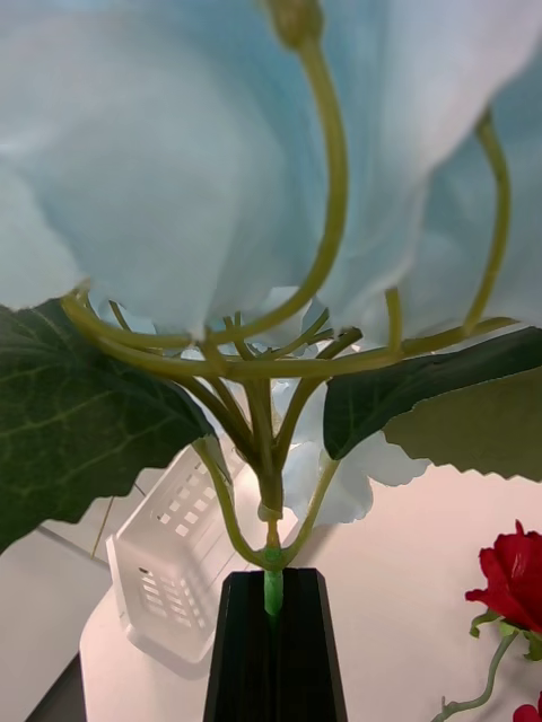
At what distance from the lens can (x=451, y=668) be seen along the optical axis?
0.346 m

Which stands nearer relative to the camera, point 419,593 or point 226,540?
point 419,593

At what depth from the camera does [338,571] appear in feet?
1.608

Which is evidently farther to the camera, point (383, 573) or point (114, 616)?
point (114, 616)

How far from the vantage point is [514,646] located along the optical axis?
32.5cm

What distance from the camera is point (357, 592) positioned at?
45.4 cm

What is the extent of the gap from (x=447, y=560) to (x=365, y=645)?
0.111 meters

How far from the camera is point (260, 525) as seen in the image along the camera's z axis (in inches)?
24.67

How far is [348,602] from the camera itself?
453 mm

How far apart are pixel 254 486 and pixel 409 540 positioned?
0.978 feet

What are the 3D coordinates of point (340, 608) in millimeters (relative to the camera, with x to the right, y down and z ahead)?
(78, 255, 456)

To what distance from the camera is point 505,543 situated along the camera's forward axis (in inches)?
12.32

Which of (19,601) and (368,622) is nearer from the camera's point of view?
(368,622)

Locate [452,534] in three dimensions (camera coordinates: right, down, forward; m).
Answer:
(0.178, 0.164, 0.421)

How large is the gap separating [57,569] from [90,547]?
7.23 inches

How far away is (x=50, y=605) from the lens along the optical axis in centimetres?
206.1

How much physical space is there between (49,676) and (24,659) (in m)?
0.178
